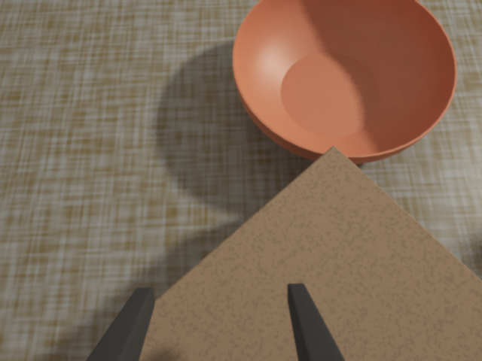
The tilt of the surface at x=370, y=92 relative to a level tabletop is 0°.
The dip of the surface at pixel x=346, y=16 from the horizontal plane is 45°.
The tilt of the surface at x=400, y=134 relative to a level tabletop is 42°.
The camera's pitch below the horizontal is 70°.
